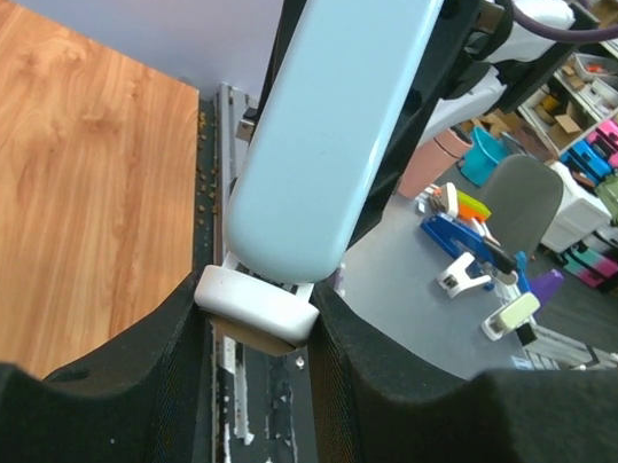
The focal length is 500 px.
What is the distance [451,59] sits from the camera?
17.3cm

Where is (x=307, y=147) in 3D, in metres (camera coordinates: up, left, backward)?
(0.018, 0.000, -0.105)

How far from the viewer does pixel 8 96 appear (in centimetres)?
45.4

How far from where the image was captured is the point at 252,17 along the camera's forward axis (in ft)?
2.186

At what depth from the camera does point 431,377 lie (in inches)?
2.96

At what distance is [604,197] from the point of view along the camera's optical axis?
152.62 inches

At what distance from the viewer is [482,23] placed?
186mm

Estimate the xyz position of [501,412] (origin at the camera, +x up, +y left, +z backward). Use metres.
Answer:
(-0.013, -0.014, -0.038)

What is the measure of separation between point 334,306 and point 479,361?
0.620 metres

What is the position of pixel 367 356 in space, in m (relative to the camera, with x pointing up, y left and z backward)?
(-0.021, -0.010, -0.086)

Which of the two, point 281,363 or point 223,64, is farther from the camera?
point 223,64

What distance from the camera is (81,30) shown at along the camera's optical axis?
63.1cm

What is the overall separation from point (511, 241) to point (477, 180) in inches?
88.05

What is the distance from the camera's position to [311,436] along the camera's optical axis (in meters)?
0.428

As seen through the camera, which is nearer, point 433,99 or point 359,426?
point 359,426

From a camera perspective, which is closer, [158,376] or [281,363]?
[158,376]

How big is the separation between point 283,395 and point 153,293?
0.476 feet

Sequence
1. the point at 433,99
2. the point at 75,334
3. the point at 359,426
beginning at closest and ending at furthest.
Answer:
the point at 359,426 < the point at 433,99 < the point at 75,334

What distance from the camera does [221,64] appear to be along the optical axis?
2.332 ft

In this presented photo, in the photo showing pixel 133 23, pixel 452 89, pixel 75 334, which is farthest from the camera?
pixel 133 23

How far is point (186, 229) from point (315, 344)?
401mm

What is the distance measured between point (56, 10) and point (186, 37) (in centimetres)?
17.1
